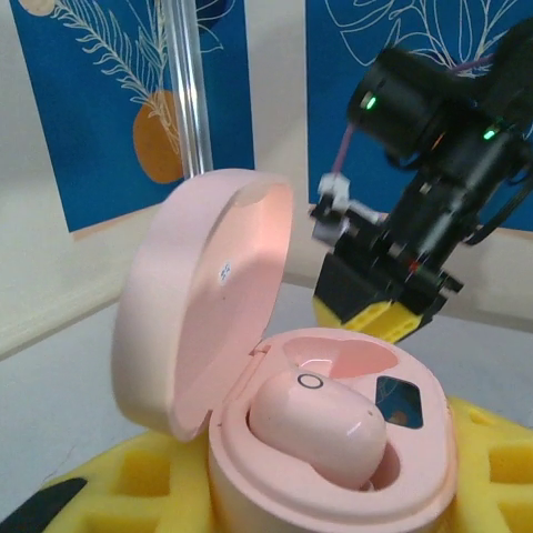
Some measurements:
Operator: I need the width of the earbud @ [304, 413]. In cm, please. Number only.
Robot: 1.2
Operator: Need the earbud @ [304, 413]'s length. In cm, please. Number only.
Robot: 2.0
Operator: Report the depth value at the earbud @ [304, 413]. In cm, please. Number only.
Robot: 6.1
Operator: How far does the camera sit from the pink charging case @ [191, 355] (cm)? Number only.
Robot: 6.9
